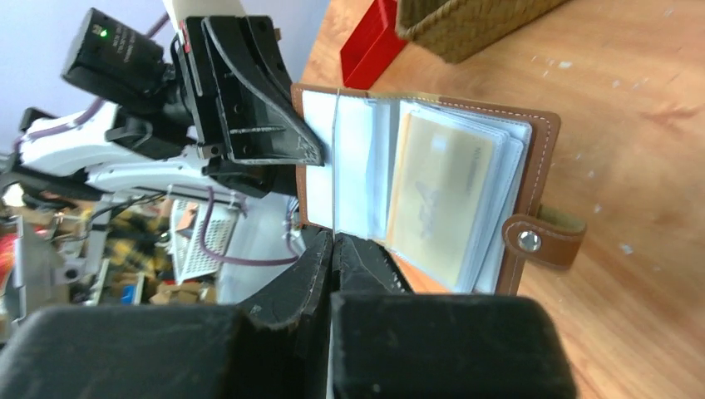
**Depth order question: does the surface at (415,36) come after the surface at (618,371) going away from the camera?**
yep

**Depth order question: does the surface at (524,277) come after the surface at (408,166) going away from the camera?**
yep

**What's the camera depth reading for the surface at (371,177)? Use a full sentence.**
The camera is separated from the surface at (371,177) by 8.2in.

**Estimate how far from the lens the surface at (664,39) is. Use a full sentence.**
The surface at (664,39) has a depth from the camera of 7.5in.

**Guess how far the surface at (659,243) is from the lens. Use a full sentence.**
The range from the camera to the surface at (659,243) is 6.9in.

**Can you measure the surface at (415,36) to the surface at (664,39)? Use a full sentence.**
The surface at (415,36) and the surface at (664,39) sit about 6.3in from each other.

